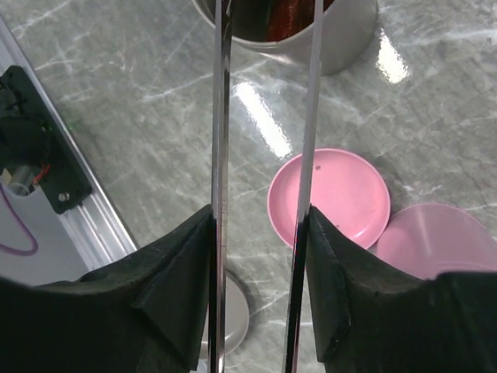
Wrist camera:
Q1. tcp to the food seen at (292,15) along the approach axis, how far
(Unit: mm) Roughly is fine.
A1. 217mm.

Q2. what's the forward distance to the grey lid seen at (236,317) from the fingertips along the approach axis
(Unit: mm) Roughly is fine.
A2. 44mm.

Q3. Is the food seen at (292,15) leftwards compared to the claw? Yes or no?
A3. No.

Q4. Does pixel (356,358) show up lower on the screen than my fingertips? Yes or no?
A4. Yes.

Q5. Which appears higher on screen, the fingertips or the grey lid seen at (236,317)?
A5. The fingertips.

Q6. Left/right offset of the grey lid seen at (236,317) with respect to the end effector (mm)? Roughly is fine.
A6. Left: 36mm.

